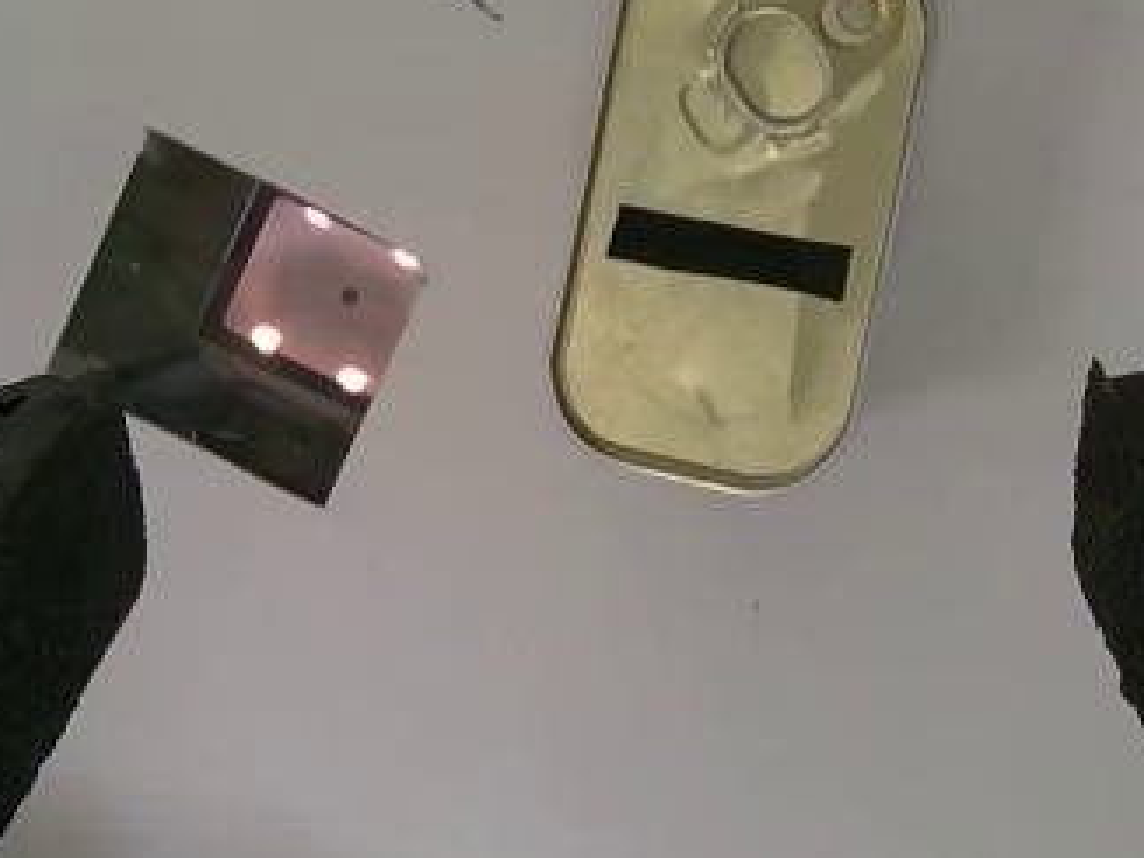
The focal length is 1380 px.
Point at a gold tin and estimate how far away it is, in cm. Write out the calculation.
Location: (760, 89)
Endpoints: (591, 172), (890, 229)
Apparent span = √((890 - 591)² + (229 - 172)²) = 304 px
Real span ≈ 5.4 cm
Distance from the camera = focal length · real span / apparent span = 1380 · 5.4 / 304 = 24.5 cm
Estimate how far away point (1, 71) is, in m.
0.304
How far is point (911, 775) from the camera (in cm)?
29.5
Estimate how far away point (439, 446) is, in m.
0.300
